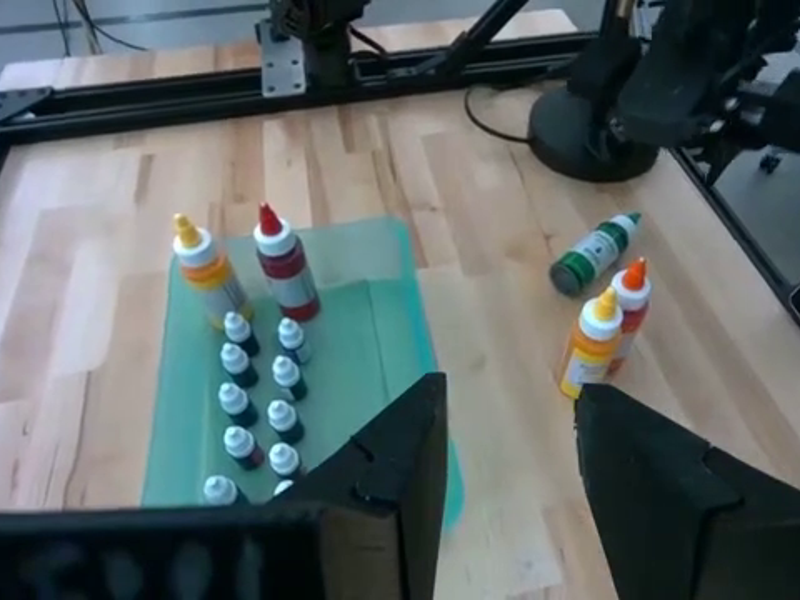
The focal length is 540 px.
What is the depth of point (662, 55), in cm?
35.1
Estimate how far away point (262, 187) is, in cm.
56.6
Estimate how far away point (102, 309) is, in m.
0.468
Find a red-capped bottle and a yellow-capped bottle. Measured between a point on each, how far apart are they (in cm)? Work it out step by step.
Red-capped bottle: at (284, 265), depth ≈ 41.2 cm
Yellow-capped bottle: at (200, 265), depth ≈ 39.4 cm
Offset in the image plane ≈ 5.5 cm
Depth offset = 41.2 - 39.4 = 1.8 cm
Straight-line distance = √(offset in the image plane² + depth offset²) = √(5.5² + 1.8²) = 5.8 cm
